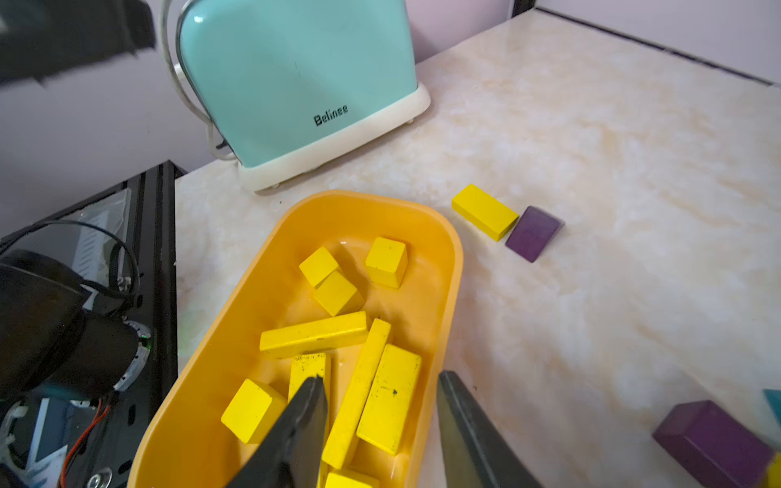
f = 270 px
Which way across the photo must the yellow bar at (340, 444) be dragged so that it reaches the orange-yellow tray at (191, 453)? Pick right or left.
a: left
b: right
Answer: a: left
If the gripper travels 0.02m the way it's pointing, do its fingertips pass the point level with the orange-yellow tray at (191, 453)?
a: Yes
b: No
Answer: b: No
